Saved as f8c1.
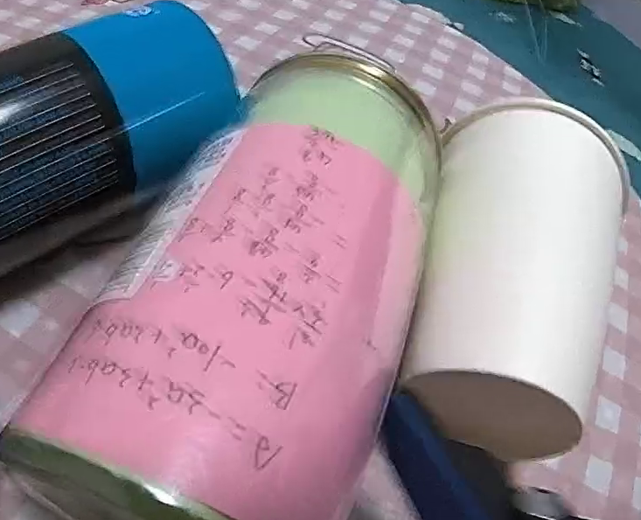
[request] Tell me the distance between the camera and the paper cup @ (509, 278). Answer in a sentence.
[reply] The distance from the camera to the paper cup @ (509, 278) comes out to 12.3 centimetres.
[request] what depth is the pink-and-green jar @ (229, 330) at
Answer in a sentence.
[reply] Looking through the camera, the pink-and-green jar @ (229, 330) is about 8.5 centimetres away.
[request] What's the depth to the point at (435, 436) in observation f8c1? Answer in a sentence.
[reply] From the lens, the point at (435, 436) in observation f8c1 is about 10.1 centimetres away.
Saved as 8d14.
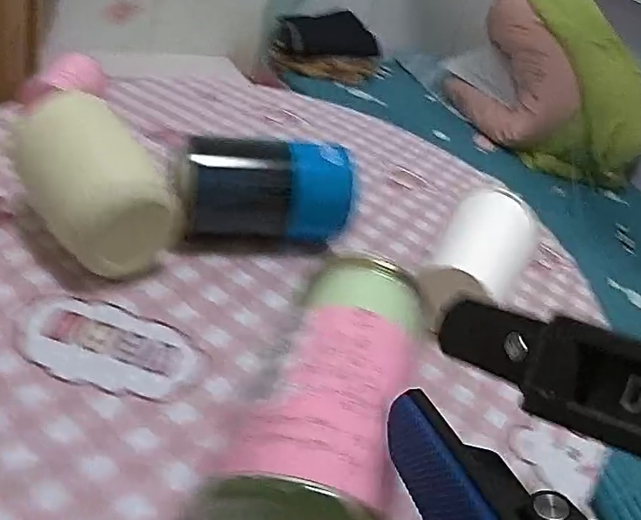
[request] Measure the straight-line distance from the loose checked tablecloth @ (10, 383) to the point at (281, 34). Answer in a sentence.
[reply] The straight-line distance between the loose checked tablecloth @ (10, 383) and the point at (281, 34) is 164.2 centimetres.
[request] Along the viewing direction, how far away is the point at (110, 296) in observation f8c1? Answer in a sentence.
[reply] The z-distance from the camera to the point at (110, 296) in observation f8c1 is 9.3 centimetres.
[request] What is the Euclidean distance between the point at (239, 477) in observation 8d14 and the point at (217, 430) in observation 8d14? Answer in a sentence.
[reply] The straight-line distance between the point at (239, 477) in observation 8d14 and the point at (217, 430) in observation 8d14 is 8.2 centimetres.
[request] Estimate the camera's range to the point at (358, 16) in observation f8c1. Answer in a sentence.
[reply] The distance from the camera to the point at (358, 16) in observation f8c1 comes out to 32.4 centimetres.
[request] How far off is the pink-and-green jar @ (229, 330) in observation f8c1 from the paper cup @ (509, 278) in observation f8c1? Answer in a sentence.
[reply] Taking depth into account, the paper cup @ (509, 278) in observation f8c1 and the pink-and-green jar @ (229, 330) in observation f8c1 are 7.1 centimetres apart.
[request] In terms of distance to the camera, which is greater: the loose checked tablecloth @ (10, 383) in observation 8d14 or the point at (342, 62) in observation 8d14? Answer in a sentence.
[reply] Of the two, the loose checked tablecloth @ (10, 383) in observation 8d14 and the point at (342, 62) in observation 8d14, the farther is the point at (342, 62) in observation 8d14.
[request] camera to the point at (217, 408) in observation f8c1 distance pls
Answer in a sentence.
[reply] The point at (217, 408) in observation f8c1 sits 7.7 centimetres from the camera.
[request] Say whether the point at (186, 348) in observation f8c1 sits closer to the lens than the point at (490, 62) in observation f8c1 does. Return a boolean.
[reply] True
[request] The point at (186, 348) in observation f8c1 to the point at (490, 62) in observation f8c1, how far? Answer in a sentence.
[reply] The Euclidean distance from the point at (186, 348) in observation f8c1 to the point at (490, 62) in observation f8c1 measures 31.1 centimetres.
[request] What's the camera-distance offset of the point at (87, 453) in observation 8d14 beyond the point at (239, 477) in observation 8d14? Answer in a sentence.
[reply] The point at (87, 453) in observation 8d14 is more remote from the camera than the point at (239, 477) in observation 8d14 by 4.7 centimetres.
